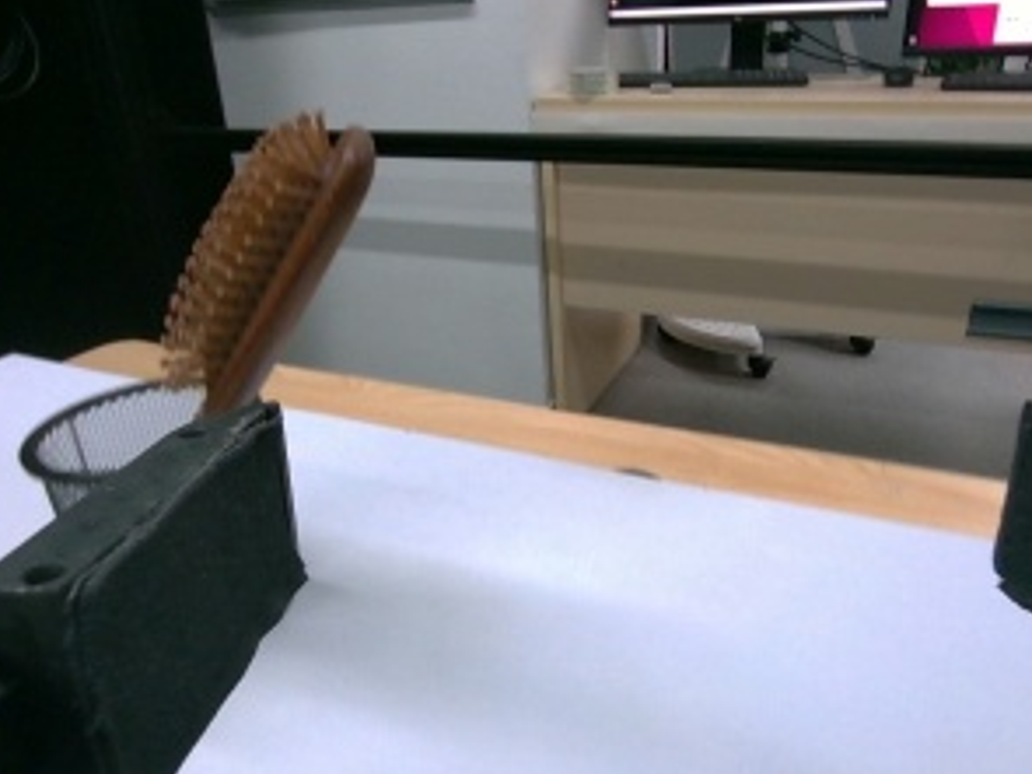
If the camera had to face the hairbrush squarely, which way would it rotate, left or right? left
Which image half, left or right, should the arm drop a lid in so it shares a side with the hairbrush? left
